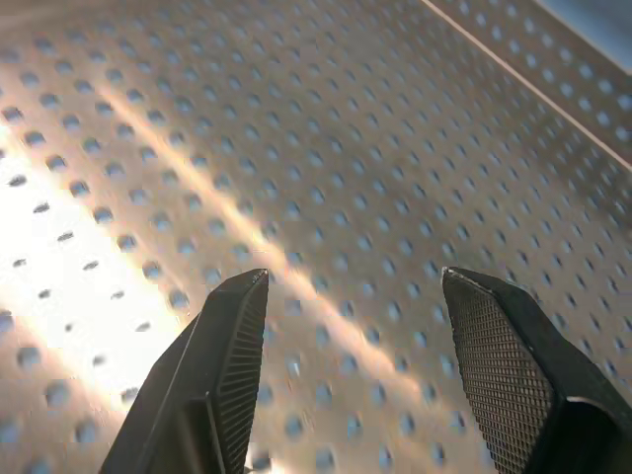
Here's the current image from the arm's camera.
[request] farther from camera: the point at column 214, row 157 than the point at column 586, row 266? (Y/N)
[reply] N.
[request] Along the viewing direction, how far away is the point at column 305, row 178? Reply in plain English.
[reply] I'd say 221 mm.
[request] does the camera sit more than 360 mm from the point at column 91, row 136
(Y/N)
[reply] N.
